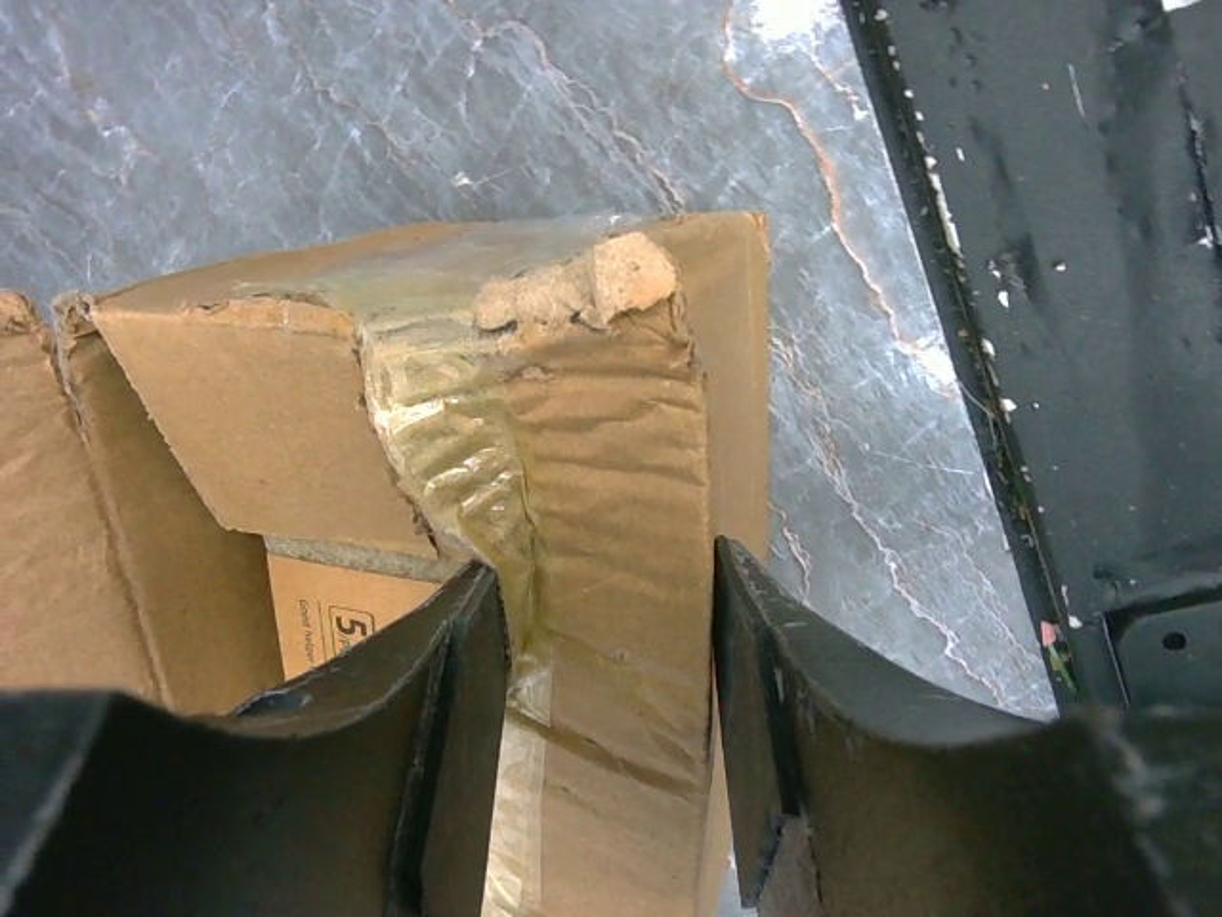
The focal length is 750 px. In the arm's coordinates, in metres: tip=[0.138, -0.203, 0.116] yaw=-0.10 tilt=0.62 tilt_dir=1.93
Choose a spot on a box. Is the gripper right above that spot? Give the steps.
Box: at (531, 400)
Going straight down, the gripper lands at: (613, 554)
Error right in the picture ≈ -0.007 m
Error up in the picture ≈ 0.037 m
Picture right, in the arm's axes = (cos(yaw), sin(yaw)) = (cos(-0.10), sin(-0.10)) = (0.995, -0.100)
Picture up, in the arm's axes = (-sin(yaw), cos(yaw)) = (0.100, 0.995)
Move = error right * picture right + error up * picture up = -0.007 * (0.995, -0.100) + 0.037 * (0.100, 0.995) = (-0.003, 0.038) m
Target = tip + move = (0.138, -0.203) + (-0.003, 0.038) = (0.135, -0.165) m
Length of the move = sqrt((-0.003)^2 + 0.038^2) = 0.038 m
Lined up (within 0.02 m)? 0.038 >= 0.02, so no
